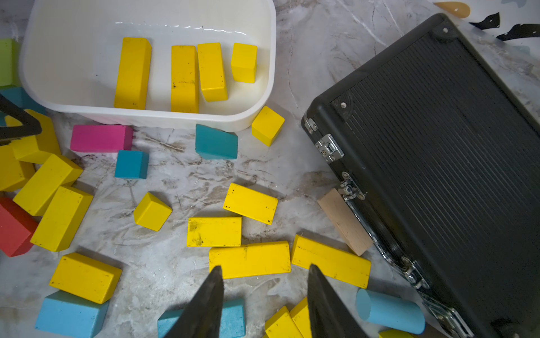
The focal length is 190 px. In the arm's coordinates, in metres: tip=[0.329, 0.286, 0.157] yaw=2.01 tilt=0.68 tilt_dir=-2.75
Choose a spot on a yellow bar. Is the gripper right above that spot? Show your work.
Yellow bar: pixel (249, 259)
Where the gripper would land: (262, 239)
Offset right in the picture ≈ -0.014 m
Offset up in the picture ≈ -0.019 m
Picture right, in the arm's axes = (cos(yaw), sin(yaw)) = (cos(2.01), sin(2.01)) = (-0.425, 0.905)
Picture up, in the arm's axes = (-sin(yaw), cos(yaw)) = (-0.905, -0.425)
Move = offset right * picture right + offset up * picture up = -0.014 * (-0.425, 0.905) + (-0.019) * (-0.905, -0.425) = (0.023, -0.005) m
Target = tip + move = (0.329, 0.286) + (0.023, -0.005) = (0.352, 0.281) m
Length of the move = sqrt(0.023^2 + (-0.005)^2) = 0.024 m
Lined up (within 0.02 m)? 0.024 >= 0.02, so no
